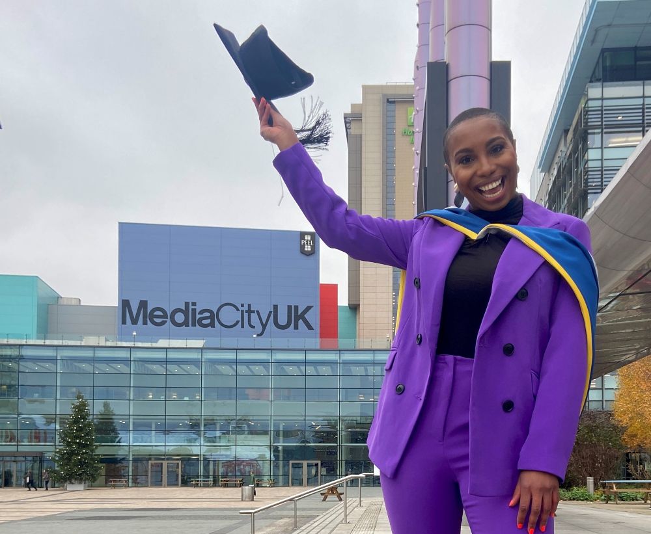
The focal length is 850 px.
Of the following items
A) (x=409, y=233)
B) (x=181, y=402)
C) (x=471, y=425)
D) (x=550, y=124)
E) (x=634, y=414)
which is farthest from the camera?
(x=550, y=124)

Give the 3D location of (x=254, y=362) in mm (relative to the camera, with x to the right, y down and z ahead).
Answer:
(-4046, 5431, 47969)

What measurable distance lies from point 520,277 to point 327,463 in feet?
150

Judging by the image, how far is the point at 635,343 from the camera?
1303cm

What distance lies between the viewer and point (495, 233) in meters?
2.23

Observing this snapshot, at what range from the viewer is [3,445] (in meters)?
45.8

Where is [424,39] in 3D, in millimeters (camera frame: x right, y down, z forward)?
(2956, -6828, 25328)

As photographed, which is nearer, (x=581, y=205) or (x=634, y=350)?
(x=634, y=350)

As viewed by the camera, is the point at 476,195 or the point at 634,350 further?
the point at 634,350

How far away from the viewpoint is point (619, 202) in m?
6.77

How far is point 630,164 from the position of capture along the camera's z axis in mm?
6055

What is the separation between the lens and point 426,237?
2299 millimetres

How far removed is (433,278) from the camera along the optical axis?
218 cm

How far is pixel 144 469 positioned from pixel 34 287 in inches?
1137

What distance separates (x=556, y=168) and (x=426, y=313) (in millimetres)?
67071

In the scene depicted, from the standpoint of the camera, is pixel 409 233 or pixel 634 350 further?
pixel 634 350

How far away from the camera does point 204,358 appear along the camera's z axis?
47906mm

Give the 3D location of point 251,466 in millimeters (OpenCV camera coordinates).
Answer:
(-4046, 10944, 46281)

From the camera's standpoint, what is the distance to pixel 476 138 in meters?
2.24

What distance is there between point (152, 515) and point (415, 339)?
924 inches

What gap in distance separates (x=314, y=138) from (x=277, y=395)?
1792 inches

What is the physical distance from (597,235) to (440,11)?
388 inches

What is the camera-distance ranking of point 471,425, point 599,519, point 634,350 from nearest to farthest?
point 471,425, point 634,350, point 599,519
